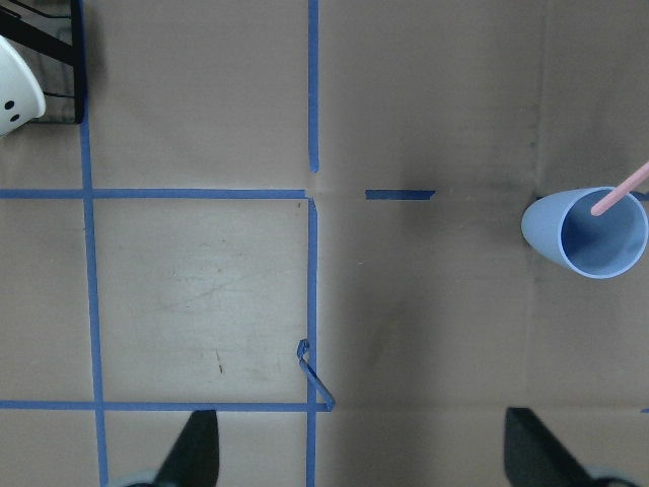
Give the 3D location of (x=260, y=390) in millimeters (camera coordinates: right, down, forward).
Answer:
(-77, 165, 526)

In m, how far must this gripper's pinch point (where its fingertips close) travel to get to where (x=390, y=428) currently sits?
0.405

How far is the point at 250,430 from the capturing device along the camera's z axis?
20.97 inches

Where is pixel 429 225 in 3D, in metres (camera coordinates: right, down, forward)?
(0.107, -0.018, 0.501)

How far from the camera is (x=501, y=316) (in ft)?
1.687

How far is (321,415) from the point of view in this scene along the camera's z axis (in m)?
0.530

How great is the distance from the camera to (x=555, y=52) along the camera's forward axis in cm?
47.7

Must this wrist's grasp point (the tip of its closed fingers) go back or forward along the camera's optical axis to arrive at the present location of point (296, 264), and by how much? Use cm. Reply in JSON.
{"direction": "forward", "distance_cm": 34.7}

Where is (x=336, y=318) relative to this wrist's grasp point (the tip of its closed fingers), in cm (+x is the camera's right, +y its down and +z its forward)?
(-0.4, 2.4, 35.5)

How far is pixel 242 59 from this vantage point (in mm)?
479

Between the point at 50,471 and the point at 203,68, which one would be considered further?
the point at 50,471

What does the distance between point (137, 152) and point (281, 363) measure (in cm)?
27.4

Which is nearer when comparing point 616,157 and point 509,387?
point 616,157

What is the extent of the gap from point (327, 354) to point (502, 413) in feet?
0.687

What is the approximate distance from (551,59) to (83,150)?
0.493 m

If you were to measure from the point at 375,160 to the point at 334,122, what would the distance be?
59 millimetres

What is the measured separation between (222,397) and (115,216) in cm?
23.1

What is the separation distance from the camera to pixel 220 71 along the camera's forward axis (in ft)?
1.578

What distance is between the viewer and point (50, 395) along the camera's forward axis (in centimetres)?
52.7

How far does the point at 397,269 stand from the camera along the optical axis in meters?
0.508

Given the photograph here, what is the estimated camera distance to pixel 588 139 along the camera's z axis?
48.9 centimetres

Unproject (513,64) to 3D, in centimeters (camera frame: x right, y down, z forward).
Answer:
(18.9, -18.3, 47.9)

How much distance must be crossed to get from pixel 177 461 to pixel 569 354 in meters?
0.511

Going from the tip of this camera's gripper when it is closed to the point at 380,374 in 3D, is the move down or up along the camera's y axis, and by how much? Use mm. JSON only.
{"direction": "down", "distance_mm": 89}
